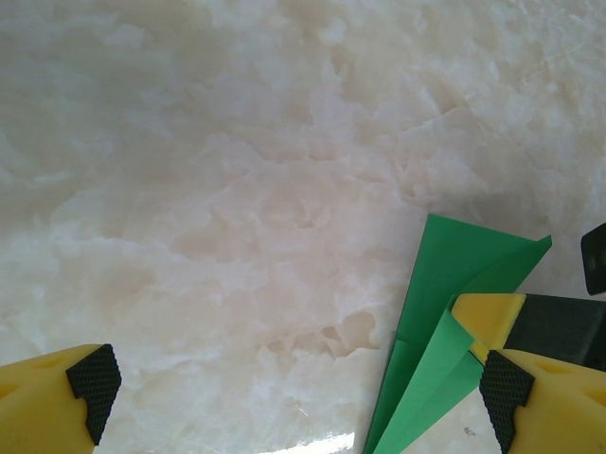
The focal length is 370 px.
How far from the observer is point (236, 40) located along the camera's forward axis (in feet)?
0.742

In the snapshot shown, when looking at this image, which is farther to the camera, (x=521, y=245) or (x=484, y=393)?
(x=521, y=245)

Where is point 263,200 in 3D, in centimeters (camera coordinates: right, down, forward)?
(-2.0, -1.8, 22.5)

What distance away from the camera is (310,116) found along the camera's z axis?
0.795 ft

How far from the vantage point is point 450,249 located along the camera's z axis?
275mm

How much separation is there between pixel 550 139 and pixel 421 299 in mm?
217

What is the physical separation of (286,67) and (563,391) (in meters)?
0.224

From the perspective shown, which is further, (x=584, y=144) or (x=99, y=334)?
(x=584, y=144)

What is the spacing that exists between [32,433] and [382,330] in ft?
0.706

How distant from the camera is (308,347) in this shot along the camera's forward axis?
229 millimetres

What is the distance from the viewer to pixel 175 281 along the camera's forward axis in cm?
20.1

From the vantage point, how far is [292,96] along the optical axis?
0.238 metres

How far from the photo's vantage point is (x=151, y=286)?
0.642 feet

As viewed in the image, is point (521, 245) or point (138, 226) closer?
point (138, 226)

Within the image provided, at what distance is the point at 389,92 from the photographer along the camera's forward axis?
0.890ft

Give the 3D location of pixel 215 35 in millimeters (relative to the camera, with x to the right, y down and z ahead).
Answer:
(-49, -116, 221)

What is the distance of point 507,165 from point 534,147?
1.71 inches
